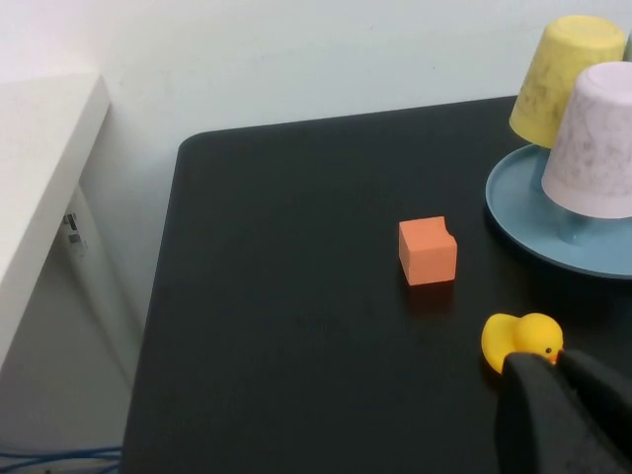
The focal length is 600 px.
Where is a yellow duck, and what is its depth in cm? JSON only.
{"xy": [534, 333], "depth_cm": 39.6}
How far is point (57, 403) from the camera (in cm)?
99.7
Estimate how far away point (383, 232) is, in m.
0.545
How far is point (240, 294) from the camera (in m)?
0.495
